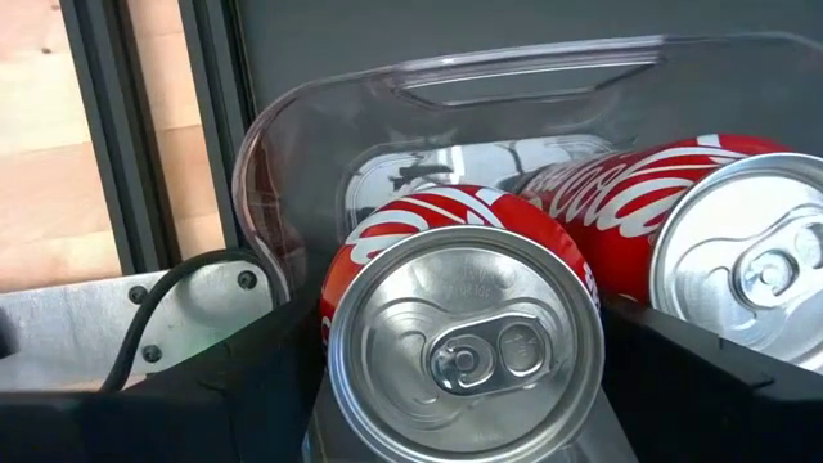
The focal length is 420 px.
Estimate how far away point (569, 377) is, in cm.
8.3
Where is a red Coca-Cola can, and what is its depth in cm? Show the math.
Position in the image: (459, 327)
Endpoints: (324, 326), (600, 322)
Size in the image = sqrt((600 - 324)^2 + (326 - 322)^2) = 276 px
True size ≈ 5.4 cm
Depth = focal length * true size / size in the image = 420 * 5.4 / 276 = 8.2 cm
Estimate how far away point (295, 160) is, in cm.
21.0
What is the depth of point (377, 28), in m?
0.20
